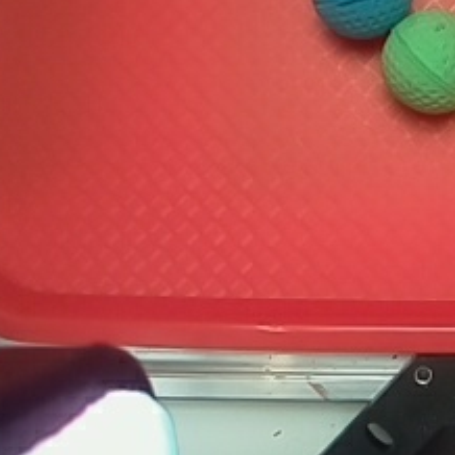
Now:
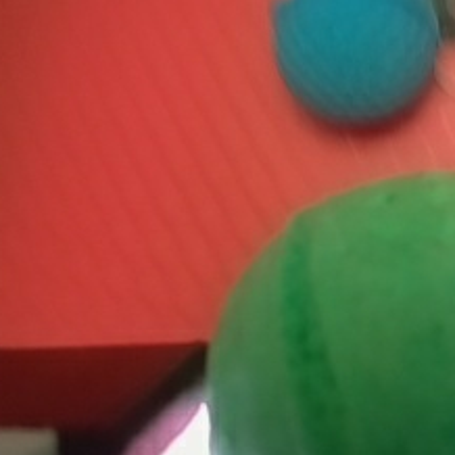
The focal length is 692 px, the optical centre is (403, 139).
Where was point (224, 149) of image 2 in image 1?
[251, 59]
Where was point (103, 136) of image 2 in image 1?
[167, 73]
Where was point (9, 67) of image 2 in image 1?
[87, 46]
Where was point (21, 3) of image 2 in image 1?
[84, 2]
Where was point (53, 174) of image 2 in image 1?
[139, 107]
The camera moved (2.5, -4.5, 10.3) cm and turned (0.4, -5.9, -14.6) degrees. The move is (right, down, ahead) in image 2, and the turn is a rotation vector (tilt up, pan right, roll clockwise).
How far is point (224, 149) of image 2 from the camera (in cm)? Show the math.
Match in image 1: (251, 59)
Lens distortion: small
Corrected for the turn = (251, 59) rotated by (-0.4, 5.9, 14.6) degrees = (348, 39)
Disparity in x = 348 - 224 = 124 px
Pixels from centre = 348 - 403 = -55 px
Depth = (focal length * move right - pixels from centre * move ahead) / disparity = (692 * 2.5 - (-55) * 10.3) / 124 = (1730 - (-566.5)) / 124 = 2296.5 / 124 = 18.5 cm
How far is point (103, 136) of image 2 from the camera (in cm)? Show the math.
Match in image 1: (167, 73)
Lens distortion: small
Corrected for the turn = (167, 73) rotated by (-0.4, 5.9, 14.6) degrees = (266, 33)
Disparity in x = 266 - 103 = 163 px
Pixels from centre = 266 - 403 = -137 px
Depth = (focal length * move right - pixels from centre * move ahead) / disparity = (692 * 2.5 - (-137) * 10.3) / 163 = (1730 - (-1411.1)) / 163 = 3141.1 / 163 = 19.3 cm
